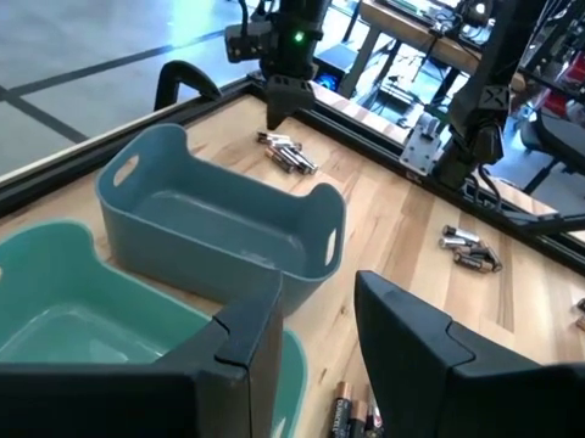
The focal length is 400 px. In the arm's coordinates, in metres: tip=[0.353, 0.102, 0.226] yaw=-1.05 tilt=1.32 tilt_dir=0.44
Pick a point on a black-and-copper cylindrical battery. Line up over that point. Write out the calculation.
Black-and-copper cylindrical battery: pixel (343, 405)
Spot straight below the gripper: below the image
Offset right in the image ≈ 0.098 m
Offset up in the image ≈ 0.090 m
Image right, in the arm's axes = (cos(yaw), sin(yaw)) = (cos(-1.05), sin(-1.05)) = (0.498, -0.867)
Image up, in the arm's axes = (-sin(yaw), cos(yaw)) = (0.867, 0.498)
Move = offset right * image right + offset up * image up = 0.098 * (0.498, -0.867) + 0.090 * (0.867, 0.498) = (0.127, -0.040) m
New position = tip + move = (0.353, 0.102) + (0.127, -0.040) = (0.480, 0.062) m
Length of the move = sqrt(0.127^2 + (-0.040)^2) = 0.133 m
Lined up already (within 0.02 m)? 0.133 >= 0.02, so no
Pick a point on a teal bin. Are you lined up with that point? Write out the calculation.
Teal bin: pixel (239, 231)
Spot straight below the gripper: below the image
Offset right in the image ≈ -0.006 m
Offset up in the image ≈ 0.263 m
Image right, in the arm's axes = (cos(yaw), sin(yaw)) = (cos(-1.05), sin(-1.05)) = (0.498, -0.867)
Image up, in the arm's axes = (-sin(yaw), cos(yaw)) = (0.867, 0.498)
Move = offset right * image right + offset up * image up = -0.006 * (0.498, -0.867) + 0.263 * (0.867, 0.498) = (0.225, 0.136) m
New position = tip + move = (0.353, 0.102) + (0.225, 0.136) = (0.578, 0.238) m
Length of the move = sqrt(0.225^2 + 0.136^2) = 0.263 m
Lined up (within 0.02 m)? 0.263 >= 0.02, so no
